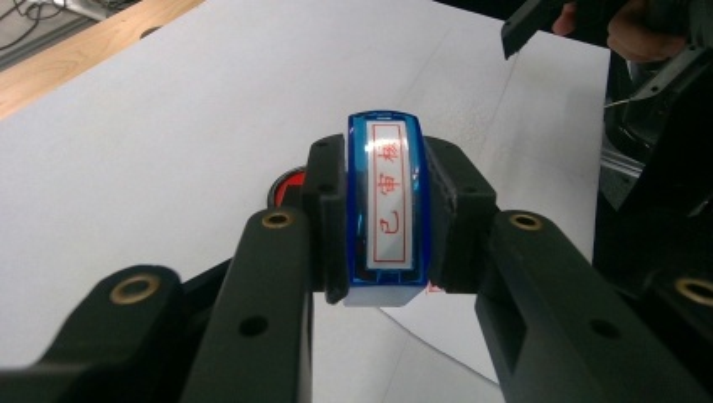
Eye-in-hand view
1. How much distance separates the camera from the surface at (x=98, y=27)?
46.3 centimetres
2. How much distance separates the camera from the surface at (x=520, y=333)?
7.4 centimetres
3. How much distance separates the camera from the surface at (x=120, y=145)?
31.2 centimetres
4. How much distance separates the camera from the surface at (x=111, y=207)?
27.5 centimetres
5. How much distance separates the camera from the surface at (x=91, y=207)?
27.4 centimetres
